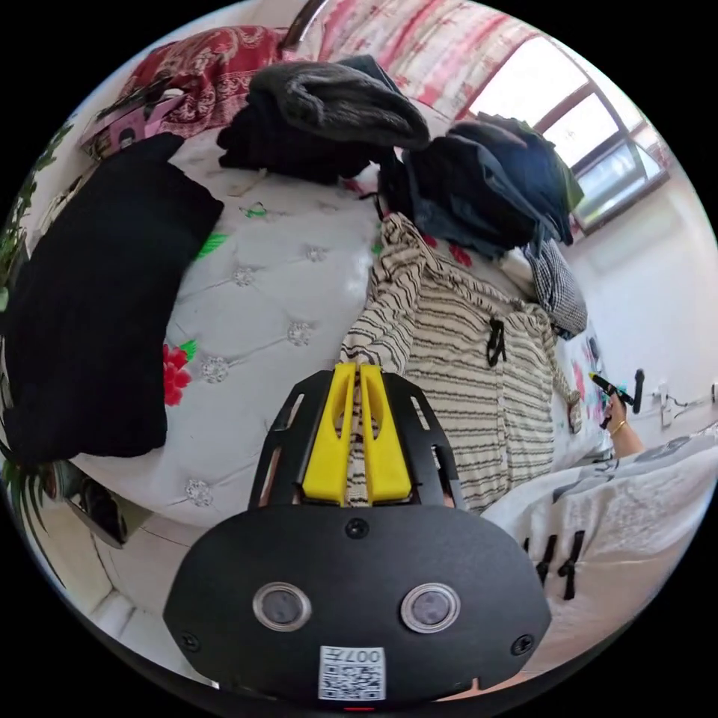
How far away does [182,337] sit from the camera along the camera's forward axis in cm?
20.3

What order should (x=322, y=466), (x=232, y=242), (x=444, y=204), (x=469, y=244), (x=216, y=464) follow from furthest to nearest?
(x=469, y=244) → (x=444, y=204) → (x=232, y=242) → (x=216, y=464) → (x=322, y=466)

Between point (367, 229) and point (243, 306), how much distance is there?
28.2 centimetres

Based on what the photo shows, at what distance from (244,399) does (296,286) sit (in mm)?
168

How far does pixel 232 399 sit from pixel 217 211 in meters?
0.30

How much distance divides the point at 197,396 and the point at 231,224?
0.911 feet

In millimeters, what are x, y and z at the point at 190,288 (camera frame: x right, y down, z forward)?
(-234, -105, 219)

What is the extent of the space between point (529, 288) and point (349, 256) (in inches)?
24.64

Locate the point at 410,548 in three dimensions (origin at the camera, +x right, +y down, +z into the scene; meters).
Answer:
(0.013, 0.047, 0.041)

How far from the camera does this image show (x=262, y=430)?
21.4 centimetres

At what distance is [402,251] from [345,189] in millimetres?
243

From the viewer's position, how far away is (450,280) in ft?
1.24

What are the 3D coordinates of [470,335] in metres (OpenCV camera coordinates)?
(0.207, -0.058, 0.371)

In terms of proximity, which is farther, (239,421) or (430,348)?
(430,348)

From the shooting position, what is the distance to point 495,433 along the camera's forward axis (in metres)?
0.34

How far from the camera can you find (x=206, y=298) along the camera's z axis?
225 millimetres

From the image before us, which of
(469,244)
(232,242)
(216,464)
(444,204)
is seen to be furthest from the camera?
(469,244)

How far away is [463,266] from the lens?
1.512ft

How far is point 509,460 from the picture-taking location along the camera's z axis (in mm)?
337

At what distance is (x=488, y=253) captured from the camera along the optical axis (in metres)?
0.50

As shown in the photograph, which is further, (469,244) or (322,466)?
(469,244)

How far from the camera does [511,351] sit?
42.8 cm

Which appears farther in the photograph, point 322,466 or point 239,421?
point 239,421
